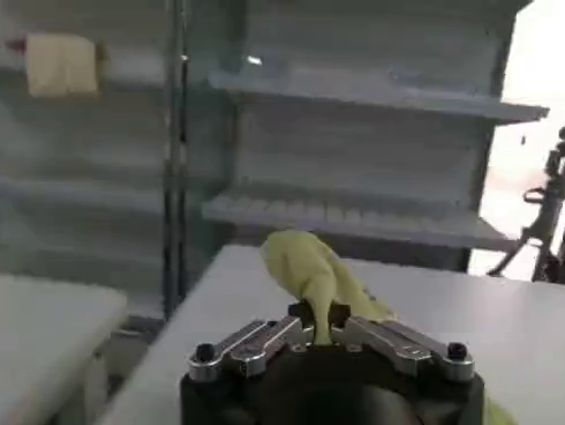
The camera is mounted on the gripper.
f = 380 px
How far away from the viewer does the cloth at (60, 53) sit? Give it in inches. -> About 39.3 inches.
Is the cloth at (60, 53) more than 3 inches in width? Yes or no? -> Yes
